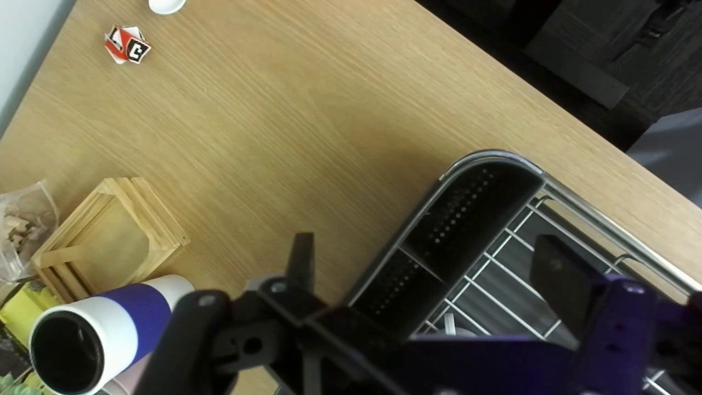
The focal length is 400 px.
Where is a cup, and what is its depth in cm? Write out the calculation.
Pixel: (96, 333)
Edge pixels: (103, 293), (125, 369)
Size in the image = sqrt((125 - 103)**2 + (369 - 293)**2) = 79 px
Physical size ~ 8.1 cm
Distance from the camera = focal length * physical size / size in the image = 400 * 8.1 / 79 = 41.0 cm
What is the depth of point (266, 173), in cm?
48.4
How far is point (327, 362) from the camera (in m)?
0.096
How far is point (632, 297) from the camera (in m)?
0.111
